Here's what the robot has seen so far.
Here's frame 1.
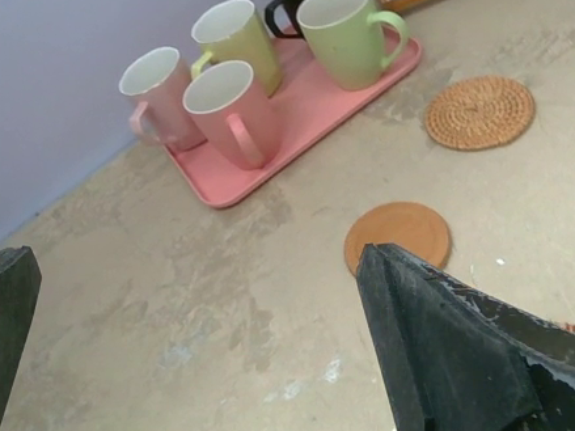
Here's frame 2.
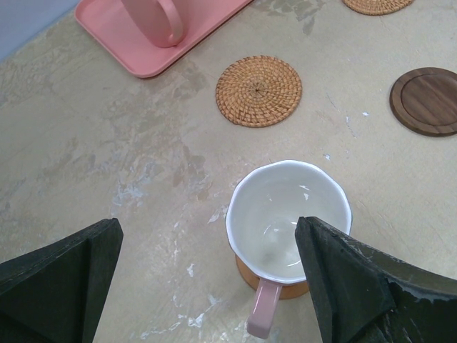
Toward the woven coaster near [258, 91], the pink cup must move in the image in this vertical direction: up.
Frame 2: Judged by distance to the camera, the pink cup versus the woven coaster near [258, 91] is closer.
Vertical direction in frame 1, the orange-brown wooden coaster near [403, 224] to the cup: up.
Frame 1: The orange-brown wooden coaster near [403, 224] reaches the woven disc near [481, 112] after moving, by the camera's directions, 8.9 cm right, 10.4 cm up and 4.4 cm forward.
